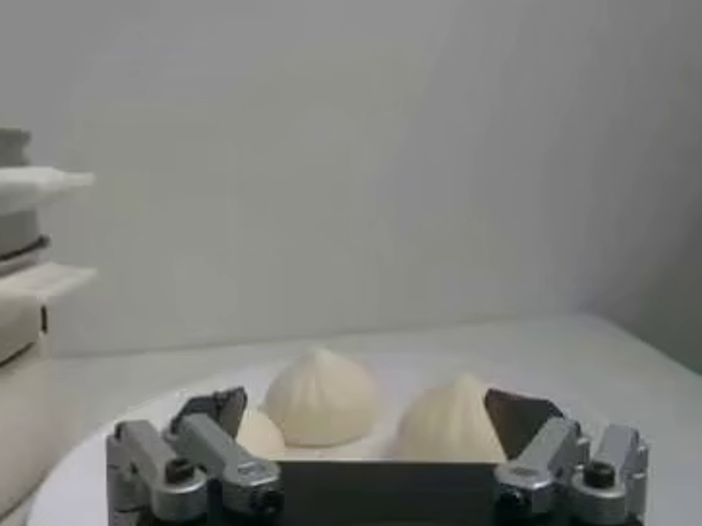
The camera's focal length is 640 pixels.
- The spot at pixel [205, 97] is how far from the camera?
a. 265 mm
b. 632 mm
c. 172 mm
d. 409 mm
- b
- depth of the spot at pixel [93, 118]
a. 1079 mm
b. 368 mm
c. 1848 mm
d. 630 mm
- d
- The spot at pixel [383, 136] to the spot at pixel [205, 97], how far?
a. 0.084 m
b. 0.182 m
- b
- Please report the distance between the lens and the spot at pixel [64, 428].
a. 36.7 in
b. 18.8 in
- b
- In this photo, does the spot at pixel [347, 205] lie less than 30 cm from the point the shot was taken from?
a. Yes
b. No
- b
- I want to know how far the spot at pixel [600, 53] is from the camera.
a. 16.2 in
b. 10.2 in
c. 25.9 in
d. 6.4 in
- c
